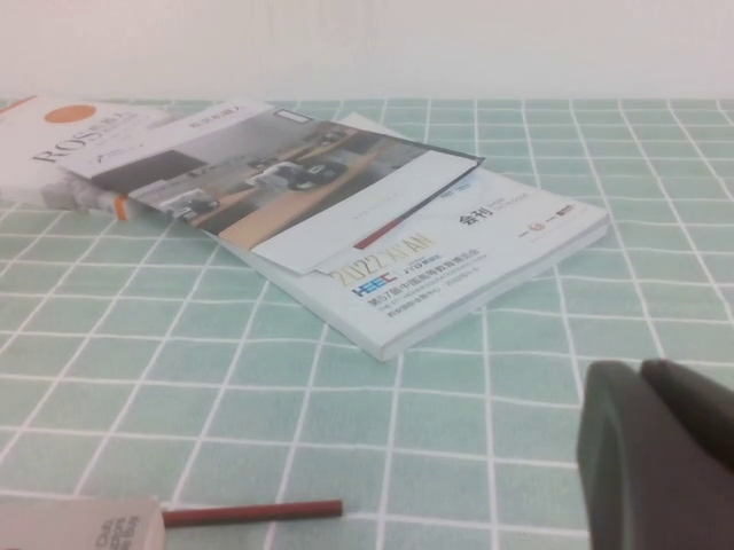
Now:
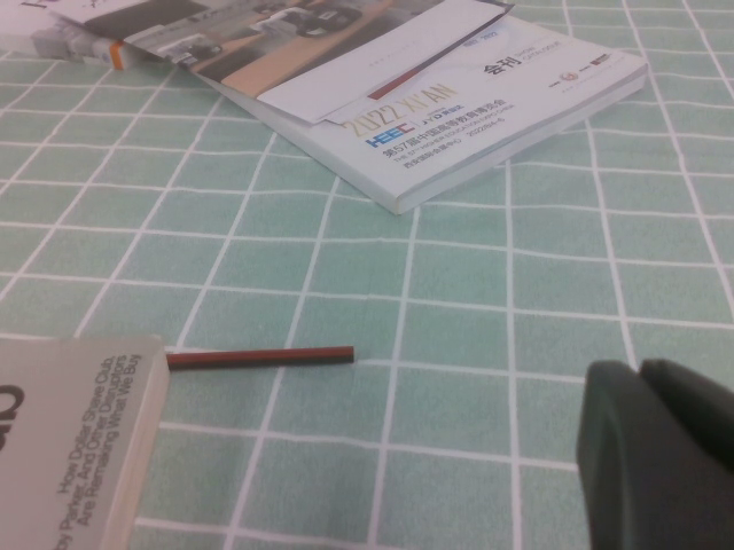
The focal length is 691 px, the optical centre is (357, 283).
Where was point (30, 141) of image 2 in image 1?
[36, 292]
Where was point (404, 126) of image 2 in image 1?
[387, 276]
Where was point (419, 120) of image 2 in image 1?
[401, 270]
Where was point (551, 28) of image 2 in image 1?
[520, 177]
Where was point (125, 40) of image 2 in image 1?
[129, 195]
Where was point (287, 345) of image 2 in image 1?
[278, 499]
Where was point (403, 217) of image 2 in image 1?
[387, 364]
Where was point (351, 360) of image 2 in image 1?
[340, 514]
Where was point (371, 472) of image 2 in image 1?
out of view
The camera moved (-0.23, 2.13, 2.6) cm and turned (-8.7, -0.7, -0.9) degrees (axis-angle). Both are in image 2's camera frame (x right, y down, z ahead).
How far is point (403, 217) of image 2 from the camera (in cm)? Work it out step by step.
Same point in image 1: (387, 364)
Lens distortion: small
Without the rotation = (387, 364) rotated by (8.7, 0.7, 0.9) degrees = (395, 259)
Parallax in y = 259 − 217 = 42 px
Pixels from centre = 259 − 283 = -24 px
Depth = (focal length × move down − pixels from centre × move ahead) ÷ parallax = (691 × 2.13 − (-24) × 2.6) ÷ 42 = (1471.83 − (-62.4)) ÷ 42 = 1534.23 ÷ 42 = 36.5 cm
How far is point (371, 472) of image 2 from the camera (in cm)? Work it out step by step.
Same point in image 1: out of view, so can't triangulate
Depth by eye ≈ 25.1 cm
